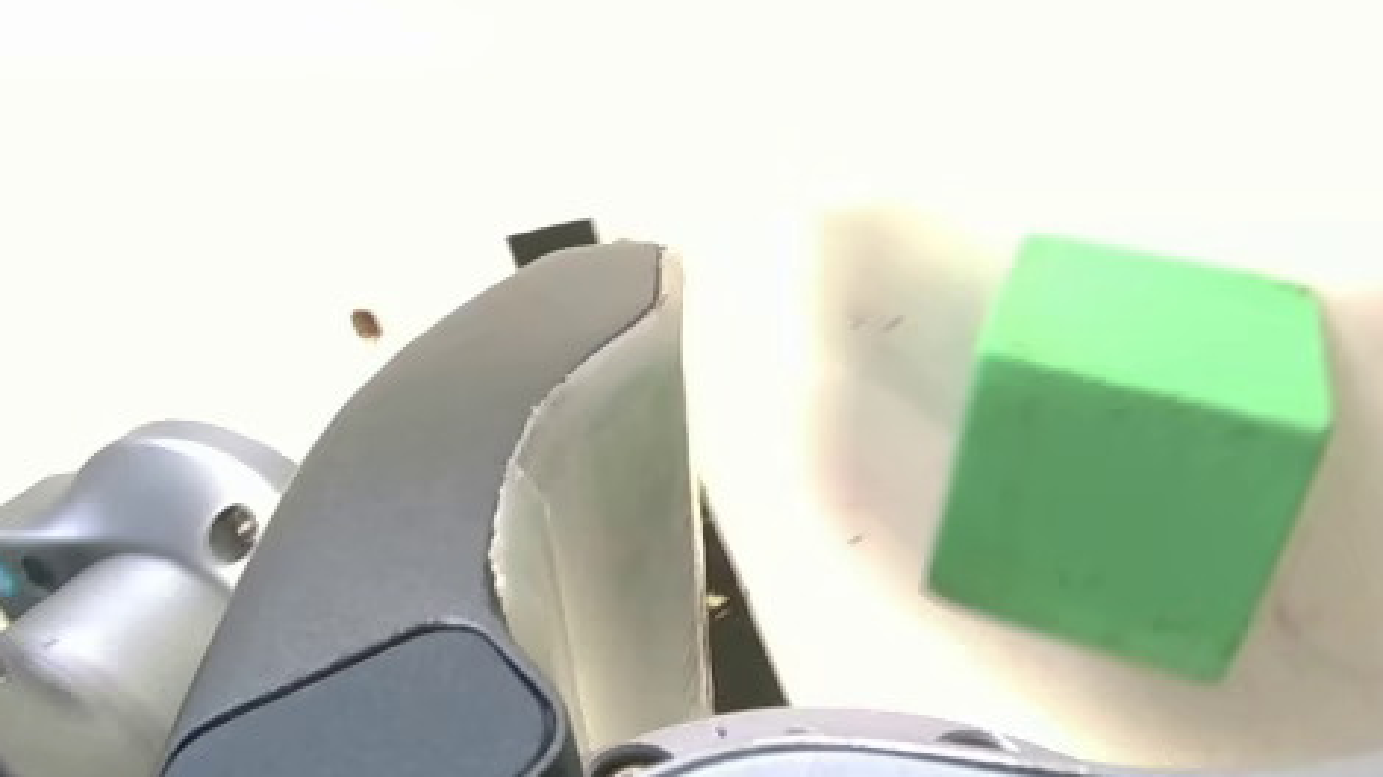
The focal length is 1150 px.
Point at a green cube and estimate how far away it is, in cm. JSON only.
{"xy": [1143, 437], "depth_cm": 13.4}
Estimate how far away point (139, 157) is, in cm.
23.4
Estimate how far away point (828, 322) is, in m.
0.19
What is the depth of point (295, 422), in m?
0.25
